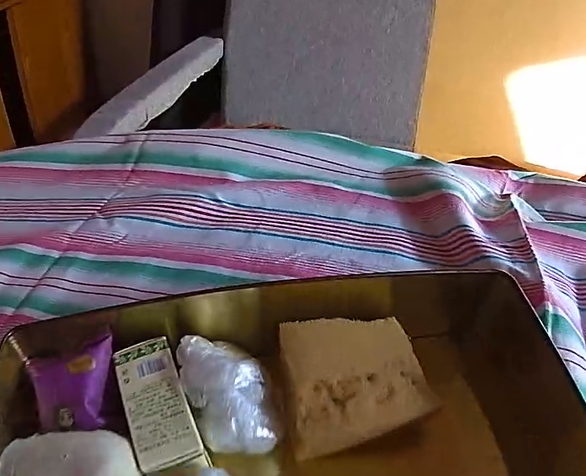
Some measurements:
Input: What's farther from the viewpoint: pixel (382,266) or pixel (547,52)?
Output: pixel (547,52)
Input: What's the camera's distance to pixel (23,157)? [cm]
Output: 47.0 cm
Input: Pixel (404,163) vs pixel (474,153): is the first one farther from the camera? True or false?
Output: false
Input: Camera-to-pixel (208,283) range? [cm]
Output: 31.6 cm
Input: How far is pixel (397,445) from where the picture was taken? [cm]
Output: 21.9 cm
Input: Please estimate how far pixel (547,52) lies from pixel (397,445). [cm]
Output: 80.3 cm
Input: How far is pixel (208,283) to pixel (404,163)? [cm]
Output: 21.1 cm
